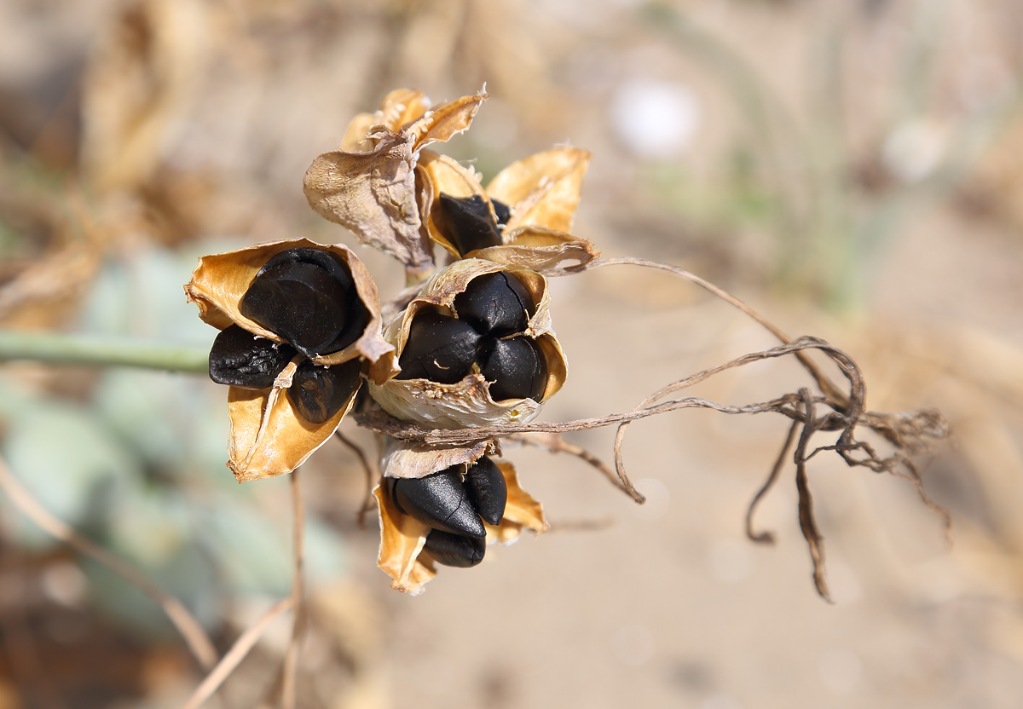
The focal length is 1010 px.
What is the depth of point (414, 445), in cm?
12.3
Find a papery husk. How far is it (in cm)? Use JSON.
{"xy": [239, 275], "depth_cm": 11.7}
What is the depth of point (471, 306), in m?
0.117
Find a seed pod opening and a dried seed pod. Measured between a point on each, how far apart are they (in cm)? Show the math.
Seed pod opening: at (475, 383), depth: about 11.3 cm
Dried seed pod: at (271, 407), depth: about 11.6 cm
Difference in the image plane: about 2.4 cm
Depth difference = 11.6 - 11.3 = 0.3 cm
Total distance = sqrt(difference in the image plane^2 + depth difference^2) = sqrt(2.4^2 + 0.3^2) = 2.4 cm
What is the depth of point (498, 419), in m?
0.118
